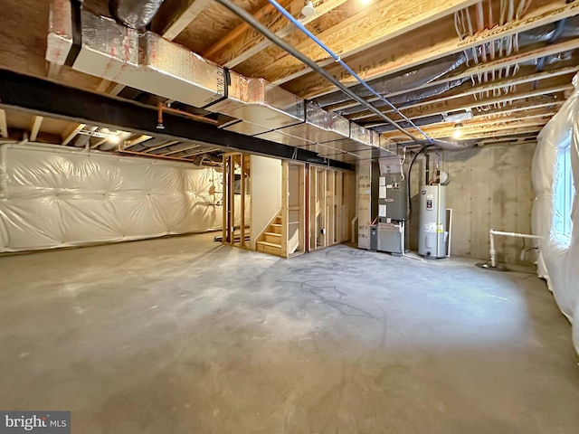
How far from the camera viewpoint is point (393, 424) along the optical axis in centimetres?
130

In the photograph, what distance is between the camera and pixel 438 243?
4.90 meters

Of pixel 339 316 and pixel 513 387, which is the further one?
pixel 339 316

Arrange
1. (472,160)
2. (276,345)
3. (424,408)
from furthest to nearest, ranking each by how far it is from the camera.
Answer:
(472,160), (276,345), (424,408)

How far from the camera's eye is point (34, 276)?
3699 mm

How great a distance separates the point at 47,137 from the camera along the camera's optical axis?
539 centimetres

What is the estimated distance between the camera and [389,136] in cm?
461

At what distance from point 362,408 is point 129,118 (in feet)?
10.3

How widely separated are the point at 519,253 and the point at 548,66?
12.1 ft

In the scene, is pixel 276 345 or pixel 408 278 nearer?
pixel 276 345

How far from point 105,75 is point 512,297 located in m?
4.55

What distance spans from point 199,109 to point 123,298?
2.33 meters

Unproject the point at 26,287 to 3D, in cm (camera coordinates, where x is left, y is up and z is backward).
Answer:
(334, -90, -322)

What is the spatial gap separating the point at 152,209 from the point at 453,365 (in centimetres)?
722

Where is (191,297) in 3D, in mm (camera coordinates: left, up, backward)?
(1143, -943, -2949)

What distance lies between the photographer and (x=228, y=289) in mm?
3227

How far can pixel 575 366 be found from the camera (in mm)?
1752

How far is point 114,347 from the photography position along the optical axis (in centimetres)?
196

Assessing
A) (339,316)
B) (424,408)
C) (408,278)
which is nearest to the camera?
(424,408)

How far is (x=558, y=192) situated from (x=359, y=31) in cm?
335

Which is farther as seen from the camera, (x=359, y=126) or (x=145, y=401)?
(x=359, y=126)

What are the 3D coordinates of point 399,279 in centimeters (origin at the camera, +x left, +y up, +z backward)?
(-157, -90, -362)

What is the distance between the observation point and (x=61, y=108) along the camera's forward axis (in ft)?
7.23
